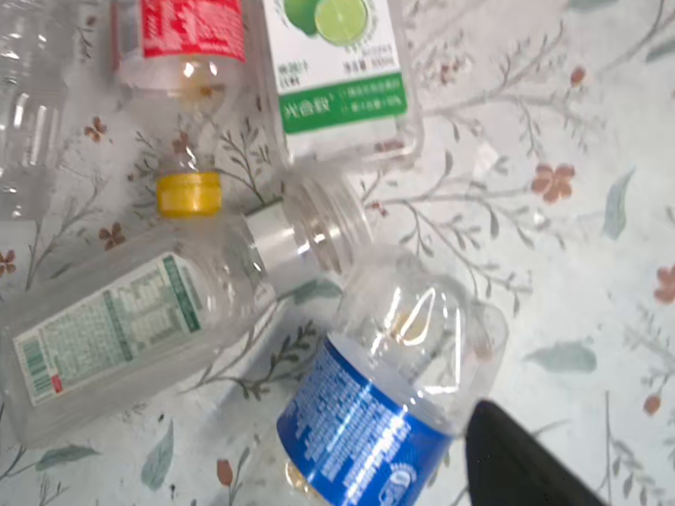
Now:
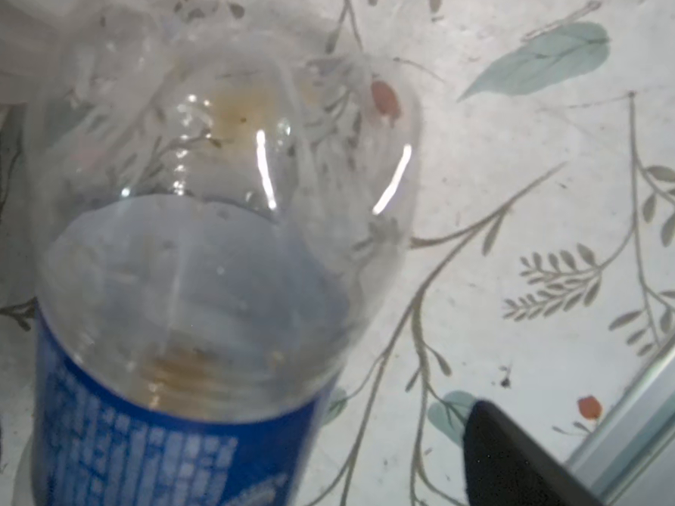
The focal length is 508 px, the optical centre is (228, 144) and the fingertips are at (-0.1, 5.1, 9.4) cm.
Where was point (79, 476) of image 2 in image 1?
[331, 424]
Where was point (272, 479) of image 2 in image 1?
[412, 469]
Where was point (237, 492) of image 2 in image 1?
[399, 461]
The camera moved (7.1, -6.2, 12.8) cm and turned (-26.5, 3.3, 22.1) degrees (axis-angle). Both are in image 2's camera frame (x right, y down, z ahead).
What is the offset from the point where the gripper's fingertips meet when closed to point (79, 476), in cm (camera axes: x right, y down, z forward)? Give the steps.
Same point in image 1: (331, 424)
Lens distortion: small
Without the rotation = (331, 424) rotated by (26.5, -3.3, -22.1) degrees = (335, 123)
Shift in y = 123 - 476 = -353 px
Pixels from centre = 123 - 144 = -21 px
Depth = (focal length * move down - pixels from centre * move ahead) / shift = (508 * (-6.2) - (-21) * 12.8) / (-353) = (-3149.6 - (-268.8)) / (-353) = -2880.8 / (-353) = 8.2 cm
Right of the camera: about -2.4 cm
Down from the camera: about 5.0 cm
Offset = (right, down, depth) - fingertips = (-2.4, 5.0, 8.2) - (-0.1, 5.1, 9.4) = (-2.3, -0.1, -1.2) cm
Between the fingers? maybe
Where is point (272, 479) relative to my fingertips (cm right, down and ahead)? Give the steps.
Same point in image 1: (412, 469)
Lens distortion: small
Without the rotation = (412, 469) rotated by (26.5, -3.3, -22.1) degrees = (410, 130)
Shift in y = 130 - 479 = -349 px
Pixels from centre = 130 - 144 = -14 px
Depth = (focal length * move down - pixels from centre * move ahead) / shift = (508 * (-6.2) - (-14) * 12.8) / (-349) = (-3149.6 - (-179.2)) / (-349) = -2970.4 / (-349) = 8.5 cm
Right of the camera: about 0.7 cm
Down from the camera: about 5.3 cm
Offset = (right, down, depth) - fingertips = (0.7, 5.3, 8.5) - (-0.1, 5.1, 9.4) = (0.8, 0.2, -0.9) cm
Between the fingers? yes
